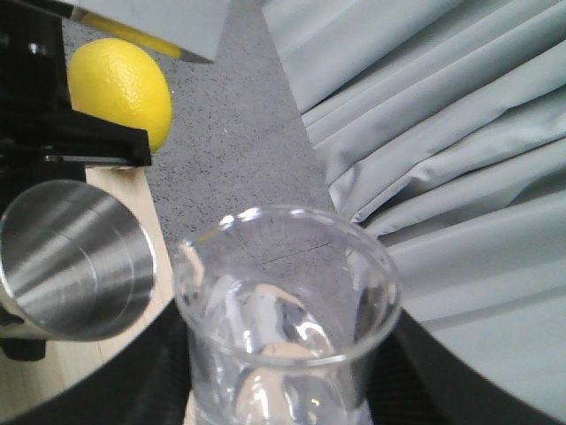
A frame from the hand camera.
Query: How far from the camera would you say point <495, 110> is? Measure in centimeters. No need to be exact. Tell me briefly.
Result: Point <495, 110> lies at roughly 49 cm from the camera.
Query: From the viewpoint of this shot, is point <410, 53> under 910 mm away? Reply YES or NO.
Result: YES.
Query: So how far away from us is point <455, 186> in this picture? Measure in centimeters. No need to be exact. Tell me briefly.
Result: The distance between the lens and point <455, 186> is 53 cm.
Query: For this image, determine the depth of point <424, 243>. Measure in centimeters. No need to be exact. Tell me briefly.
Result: The distance between the lens and point <424, 243> is 56 cm.
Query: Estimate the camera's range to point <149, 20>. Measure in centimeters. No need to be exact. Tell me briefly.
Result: From the viewpoint of this photo, point <149, 20> is 11 cm away.
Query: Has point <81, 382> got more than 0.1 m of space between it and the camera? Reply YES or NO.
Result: NO.
